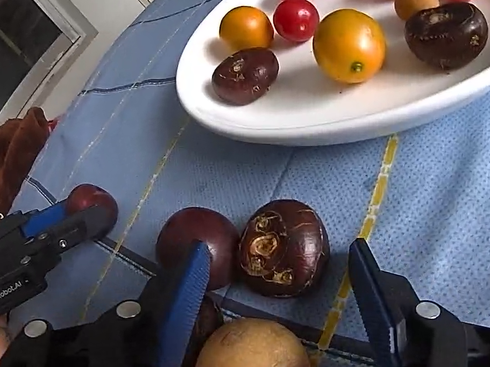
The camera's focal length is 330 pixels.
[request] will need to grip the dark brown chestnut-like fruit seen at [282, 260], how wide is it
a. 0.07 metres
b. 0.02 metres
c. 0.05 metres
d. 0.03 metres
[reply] d
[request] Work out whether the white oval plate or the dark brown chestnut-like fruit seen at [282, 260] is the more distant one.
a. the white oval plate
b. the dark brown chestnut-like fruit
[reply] a
